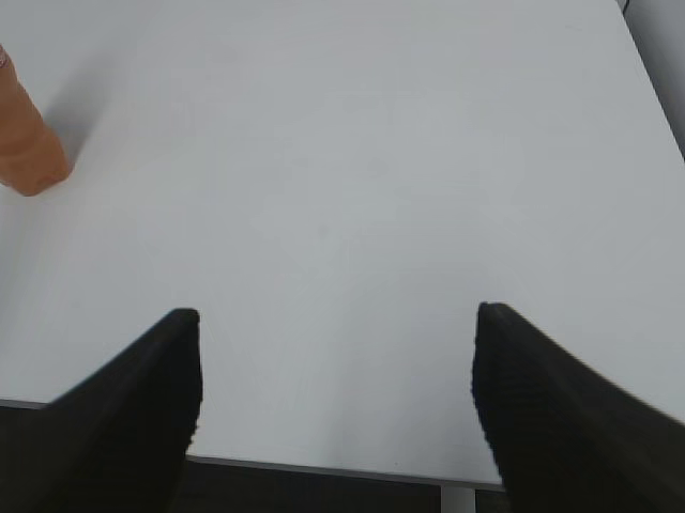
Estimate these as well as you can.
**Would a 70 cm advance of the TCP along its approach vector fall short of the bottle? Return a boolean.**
false

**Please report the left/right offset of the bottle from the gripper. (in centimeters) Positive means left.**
22.7

